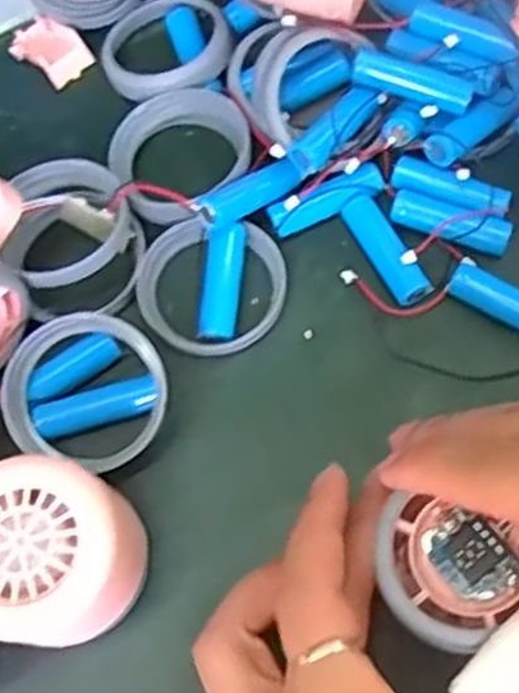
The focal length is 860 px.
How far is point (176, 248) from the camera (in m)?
0.35
